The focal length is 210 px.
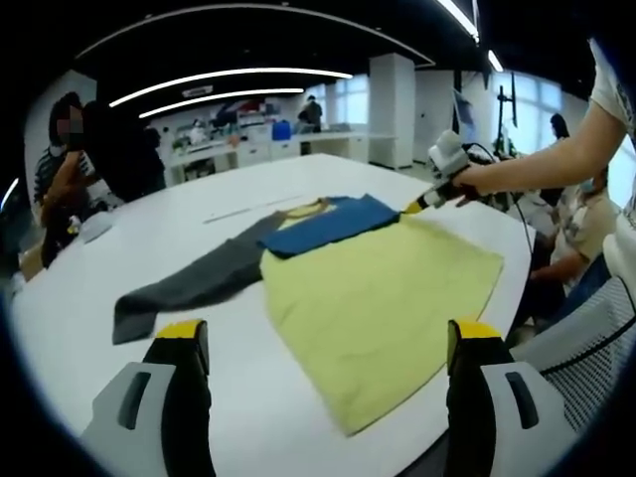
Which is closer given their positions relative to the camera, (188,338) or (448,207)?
(188,338)

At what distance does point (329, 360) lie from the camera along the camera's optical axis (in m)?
0.192

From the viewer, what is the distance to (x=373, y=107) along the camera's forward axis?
386.1 cm

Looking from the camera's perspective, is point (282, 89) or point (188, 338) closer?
point (188, 338)

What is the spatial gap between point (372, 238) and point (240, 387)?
1.069 ft

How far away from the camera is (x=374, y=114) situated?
3.914 meters

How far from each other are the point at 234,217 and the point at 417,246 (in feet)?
1.388

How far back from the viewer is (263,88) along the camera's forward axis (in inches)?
174.57

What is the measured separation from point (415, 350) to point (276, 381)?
151mm

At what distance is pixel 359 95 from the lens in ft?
13.903

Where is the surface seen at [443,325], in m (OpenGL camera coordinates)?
(0.144, -0.112, -0.213)

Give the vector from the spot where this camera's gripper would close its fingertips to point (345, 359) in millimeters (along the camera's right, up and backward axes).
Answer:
(22, -80, -67)

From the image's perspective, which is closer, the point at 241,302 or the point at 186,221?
the point at 241,302

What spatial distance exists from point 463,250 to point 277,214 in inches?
15.99

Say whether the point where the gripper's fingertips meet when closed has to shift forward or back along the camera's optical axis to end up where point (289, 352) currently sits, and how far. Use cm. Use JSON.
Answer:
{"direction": "forward", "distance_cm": 7.9}

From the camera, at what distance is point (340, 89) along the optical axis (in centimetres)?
457.7

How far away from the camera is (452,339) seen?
81 millimetres

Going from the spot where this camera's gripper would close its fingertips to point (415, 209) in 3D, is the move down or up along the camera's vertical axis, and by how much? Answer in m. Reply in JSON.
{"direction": "up", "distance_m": 0.105}

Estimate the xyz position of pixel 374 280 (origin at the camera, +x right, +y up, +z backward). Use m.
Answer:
(0.069, -0.068, -0.296)

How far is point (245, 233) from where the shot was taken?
1.354ft

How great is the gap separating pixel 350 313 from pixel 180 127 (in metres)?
5.877

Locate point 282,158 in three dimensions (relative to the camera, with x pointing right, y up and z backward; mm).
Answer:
(-528, 908, -2385)

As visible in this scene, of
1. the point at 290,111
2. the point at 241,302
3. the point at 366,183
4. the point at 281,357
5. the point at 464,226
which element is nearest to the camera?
the point at 281,357

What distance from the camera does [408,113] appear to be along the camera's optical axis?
3.649 m

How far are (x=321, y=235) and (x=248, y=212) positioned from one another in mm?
225

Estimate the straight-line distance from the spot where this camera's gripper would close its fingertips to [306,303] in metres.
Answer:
0.147

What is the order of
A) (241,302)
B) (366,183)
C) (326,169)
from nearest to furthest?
(241,302)
(366,183)
(326,169)
